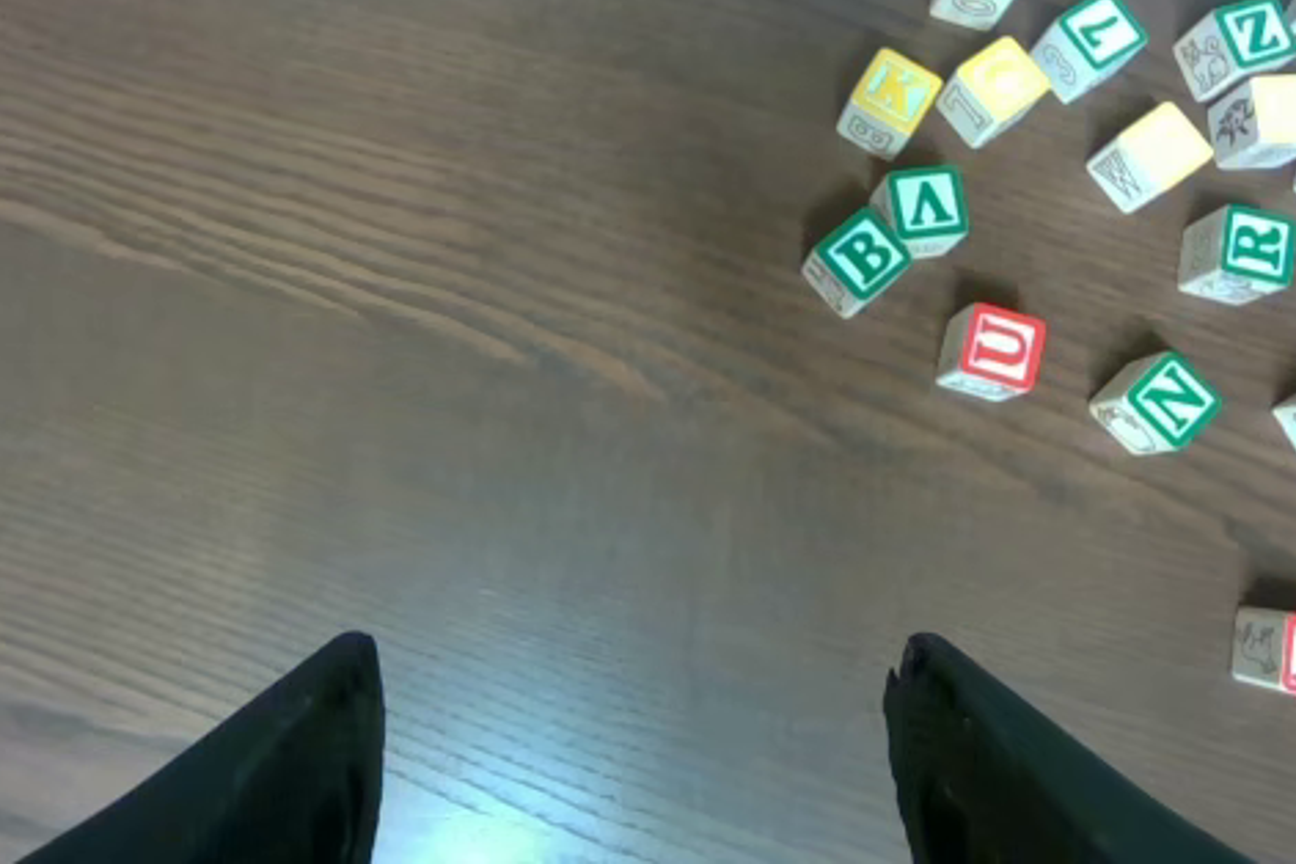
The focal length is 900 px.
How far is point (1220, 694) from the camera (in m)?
0.362
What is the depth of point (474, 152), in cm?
40.6
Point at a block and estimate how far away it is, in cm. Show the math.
Location: (1157, 152)
Opposite edges: (1128, 130), (1171, 187)
Size in pixels = √((1171 − 1128)² + (187 − 130)²) = 71 px
Actual size ≈ 3.0 cm
Depth = focal length × actual size ÷ size in pixels = 900 × 3.0 ÷ 71 = 38.0 cm
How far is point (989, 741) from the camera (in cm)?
7.0
